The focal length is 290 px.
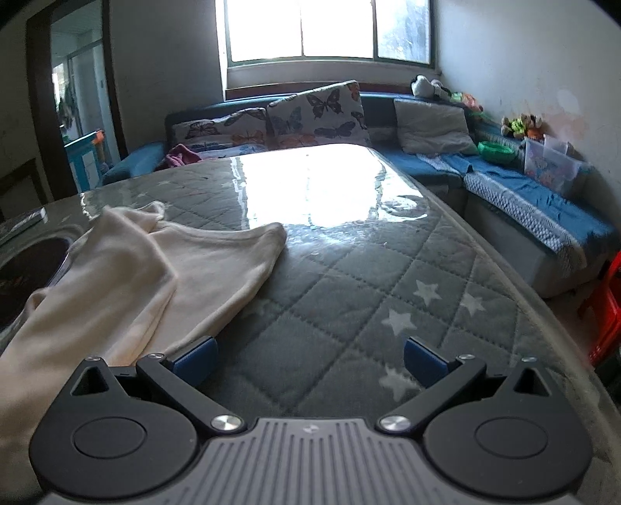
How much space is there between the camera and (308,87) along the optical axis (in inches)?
77.40

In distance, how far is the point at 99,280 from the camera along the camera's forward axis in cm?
16.6

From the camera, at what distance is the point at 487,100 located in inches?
69.21

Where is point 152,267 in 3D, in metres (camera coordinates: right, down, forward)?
(-0.125, -0.001, 0.201)

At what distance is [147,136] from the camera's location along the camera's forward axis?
1628mm

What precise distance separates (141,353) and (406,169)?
152.5 cm

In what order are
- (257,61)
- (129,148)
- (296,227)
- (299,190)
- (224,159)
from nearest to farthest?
(296,227) < (299,190) < (224,159) < (129,148) < (257,61)

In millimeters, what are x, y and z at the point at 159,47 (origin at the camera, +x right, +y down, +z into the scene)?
(-1021, -1487, 1283)

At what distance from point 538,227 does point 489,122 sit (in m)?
1.303

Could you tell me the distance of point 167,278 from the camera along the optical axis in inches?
8.00

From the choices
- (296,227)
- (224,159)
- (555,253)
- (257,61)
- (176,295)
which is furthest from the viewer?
(257,61)

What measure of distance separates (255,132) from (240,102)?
269mm

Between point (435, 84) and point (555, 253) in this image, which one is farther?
point (435, 84)

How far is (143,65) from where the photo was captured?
4.355ft

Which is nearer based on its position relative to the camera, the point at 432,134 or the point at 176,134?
the point at 176,134

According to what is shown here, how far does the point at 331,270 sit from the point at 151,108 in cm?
204.6

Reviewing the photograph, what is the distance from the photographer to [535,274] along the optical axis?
3.314 feet

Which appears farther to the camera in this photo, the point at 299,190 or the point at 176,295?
the point at 299,190

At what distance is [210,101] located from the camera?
1.631m

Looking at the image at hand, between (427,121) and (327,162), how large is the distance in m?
1.709

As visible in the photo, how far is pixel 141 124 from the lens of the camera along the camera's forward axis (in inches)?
61.89

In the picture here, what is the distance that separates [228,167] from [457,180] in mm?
1347

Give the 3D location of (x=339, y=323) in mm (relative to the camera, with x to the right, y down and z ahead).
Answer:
(18, 35, 183)
